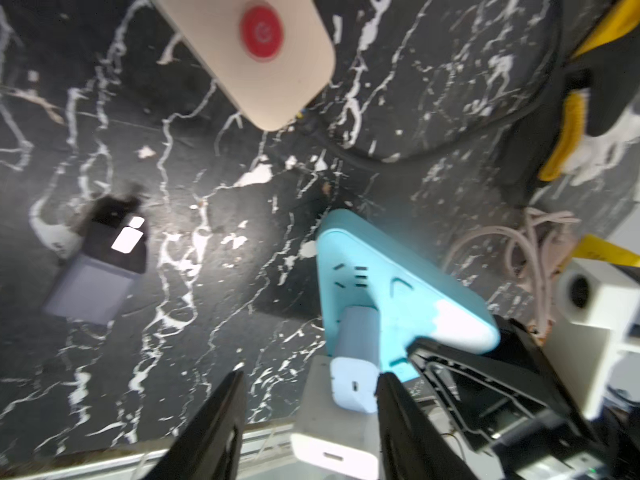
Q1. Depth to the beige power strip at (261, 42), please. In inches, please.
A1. 3.8 inches

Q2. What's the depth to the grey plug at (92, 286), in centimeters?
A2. 11.8 centimeters

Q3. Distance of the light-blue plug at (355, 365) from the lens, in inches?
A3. 5.8 inches

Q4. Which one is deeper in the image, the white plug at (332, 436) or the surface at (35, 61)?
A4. the white plug at (332, 436)

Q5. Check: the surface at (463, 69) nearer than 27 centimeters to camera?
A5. yes

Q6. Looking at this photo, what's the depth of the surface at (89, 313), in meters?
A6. 0.123 meters

